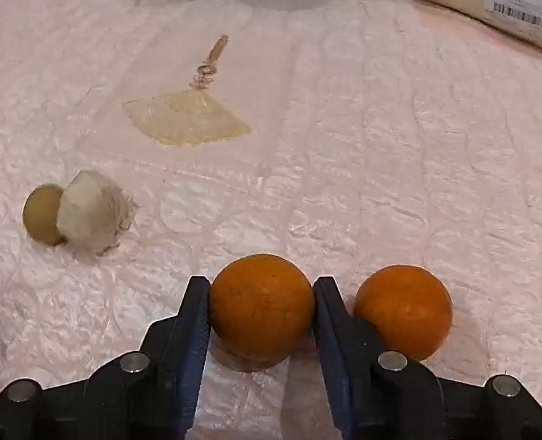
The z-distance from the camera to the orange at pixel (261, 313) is 10.6 cm.
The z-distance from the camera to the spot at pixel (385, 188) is 16.1 cm.
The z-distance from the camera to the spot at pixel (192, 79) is 21.2 cm.
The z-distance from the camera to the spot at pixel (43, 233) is 13.9 cm.
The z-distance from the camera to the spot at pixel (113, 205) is 14.2 cm.
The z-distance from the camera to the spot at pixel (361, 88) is 20.1 cm.
